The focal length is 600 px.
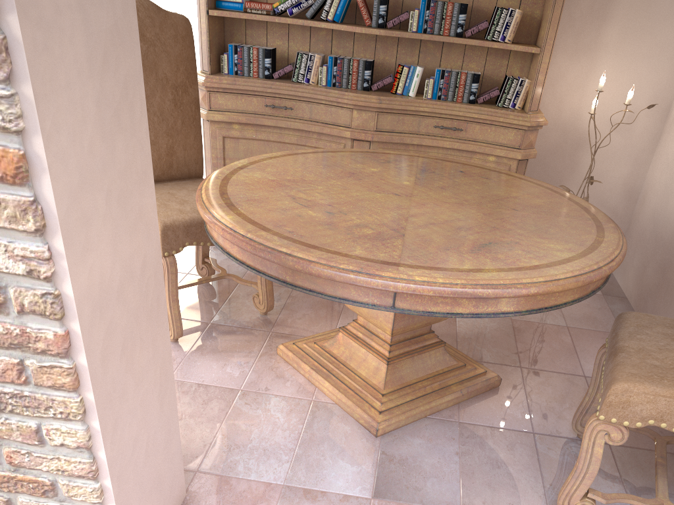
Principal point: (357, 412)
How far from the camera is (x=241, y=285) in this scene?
315cm

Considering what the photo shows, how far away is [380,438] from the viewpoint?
219 cm

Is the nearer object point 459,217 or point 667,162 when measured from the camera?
point 459,217

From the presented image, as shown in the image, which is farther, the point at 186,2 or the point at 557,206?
the point at 186,2

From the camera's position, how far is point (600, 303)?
3401 millimetres

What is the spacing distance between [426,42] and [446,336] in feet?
5.43

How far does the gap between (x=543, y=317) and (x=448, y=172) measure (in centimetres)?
103

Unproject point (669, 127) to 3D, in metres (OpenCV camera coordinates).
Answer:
(1.70, -1.55, 3.25)

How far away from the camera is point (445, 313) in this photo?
1.63 m

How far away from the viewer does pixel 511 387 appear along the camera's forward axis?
257 centimetres

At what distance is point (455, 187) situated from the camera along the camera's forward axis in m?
2.33

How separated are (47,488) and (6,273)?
518 millimetres

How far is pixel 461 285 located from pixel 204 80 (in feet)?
7.86

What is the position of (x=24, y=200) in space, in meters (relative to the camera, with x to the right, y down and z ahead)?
(-0.54, -0.34, 0.96)

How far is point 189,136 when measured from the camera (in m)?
2.69

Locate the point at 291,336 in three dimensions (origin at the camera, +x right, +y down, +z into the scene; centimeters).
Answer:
(-30, -35, 275)

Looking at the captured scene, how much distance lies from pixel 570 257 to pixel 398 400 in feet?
2.65

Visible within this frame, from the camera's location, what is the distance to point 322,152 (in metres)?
2.60

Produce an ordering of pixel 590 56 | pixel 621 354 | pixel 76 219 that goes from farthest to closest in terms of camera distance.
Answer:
pixel 590 56, pixel 621 354, pixel 76 219

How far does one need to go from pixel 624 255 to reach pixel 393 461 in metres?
1.01

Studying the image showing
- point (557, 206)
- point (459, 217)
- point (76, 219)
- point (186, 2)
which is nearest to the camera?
point (76, 219)

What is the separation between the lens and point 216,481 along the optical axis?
193 centimetres

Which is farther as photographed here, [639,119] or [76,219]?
[639,119]
